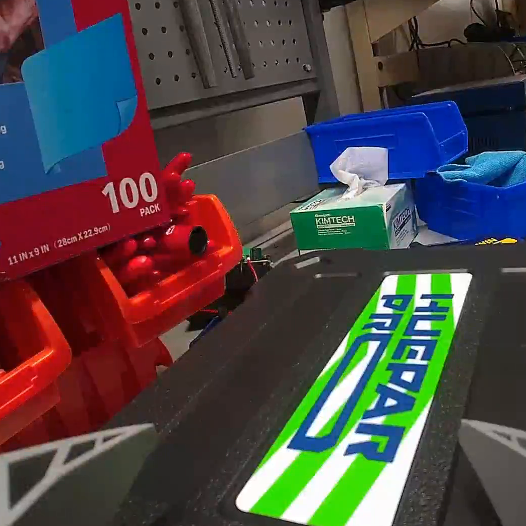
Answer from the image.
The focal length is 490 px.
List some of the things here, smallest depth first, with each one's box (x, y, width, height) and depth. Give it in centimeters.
- orange plastic bin: [43, 195, 199, 154], 27.7 cm
- cleaning cloth box: [290, 147, 127, 104], 54.4 cm
- blue plastic bin: [305, 101, 163, 82], 56.3 cm

